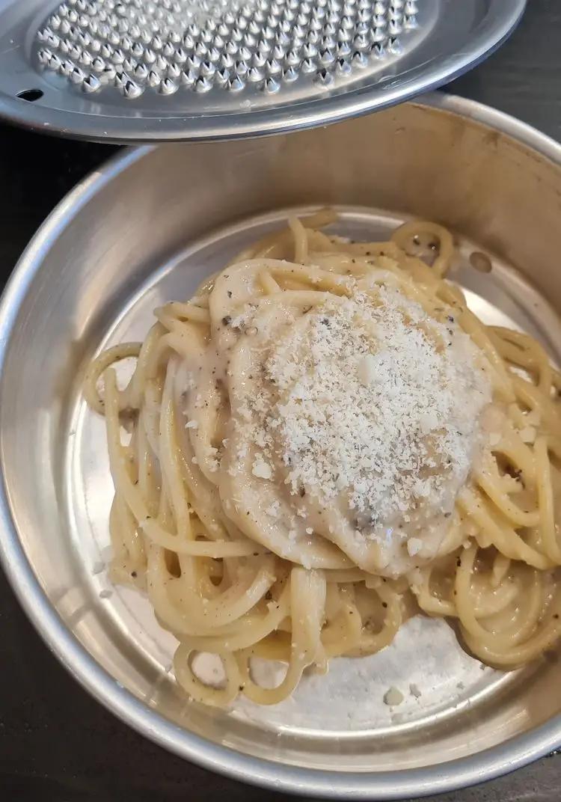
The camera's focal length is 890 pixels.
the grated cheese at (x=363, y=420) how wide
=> 6.0 cm
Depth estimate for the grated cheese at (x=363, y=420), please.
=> 19.0 cm
